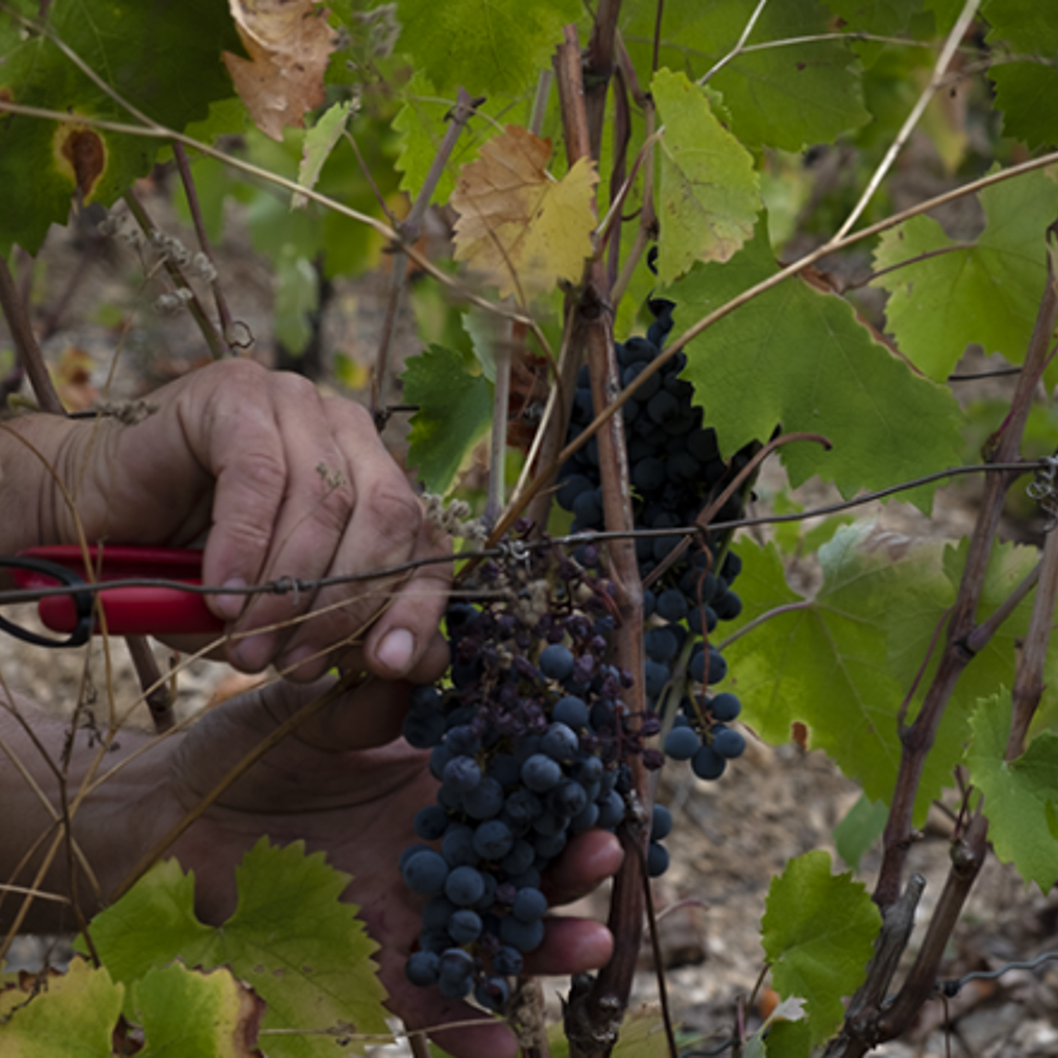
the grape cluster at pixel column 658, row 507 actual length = 18.5 cm
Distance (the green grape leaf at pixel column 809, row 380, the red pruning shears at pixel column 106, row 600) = 28.6 cm
